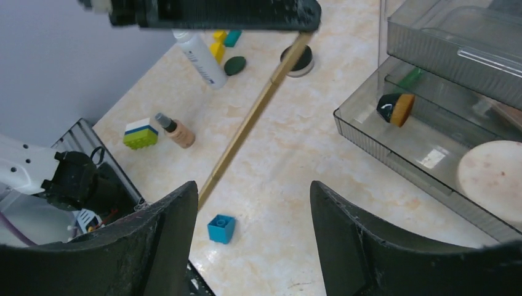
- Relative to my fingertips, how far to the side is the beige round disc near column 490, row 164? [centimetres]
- Right: 24.9 centimetres.
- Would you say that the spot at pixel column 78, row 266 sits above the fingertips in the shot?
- No.
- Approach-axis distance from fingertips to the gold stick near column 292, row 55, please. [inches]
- ~2.1 inches.
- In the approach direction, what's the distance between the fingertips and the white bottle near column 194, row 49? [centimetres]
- ~37.6 centimetres.
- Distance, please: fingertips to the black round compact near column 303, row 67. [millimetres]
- ~400 millimetres.
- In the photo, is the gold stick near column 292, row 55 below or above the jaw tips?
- Above.
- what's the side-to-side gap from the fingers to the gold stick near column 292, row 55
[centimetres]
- Right: 2.2 centimetres.
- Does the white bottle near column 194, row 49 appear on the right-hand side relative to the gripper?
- No.
